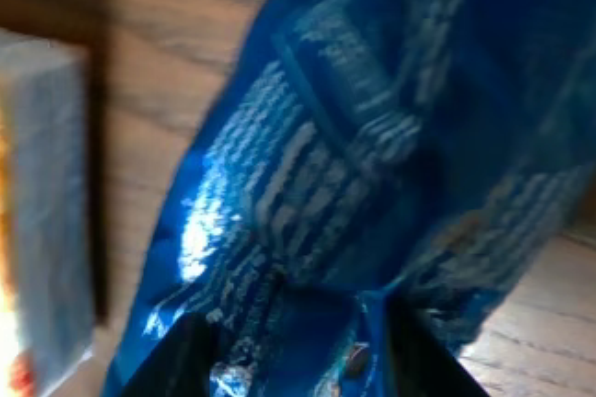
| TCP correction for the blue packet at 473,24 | Right: 3 cm, then up: 5 cm |
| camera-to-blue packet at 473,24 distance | 8 cm |
